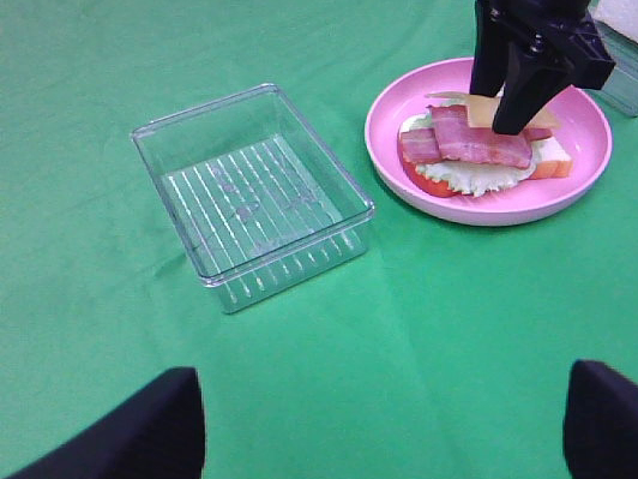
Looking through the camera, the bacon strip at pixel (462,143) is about 47.2 centimeters away.
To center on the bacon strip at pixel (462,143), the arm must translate right.
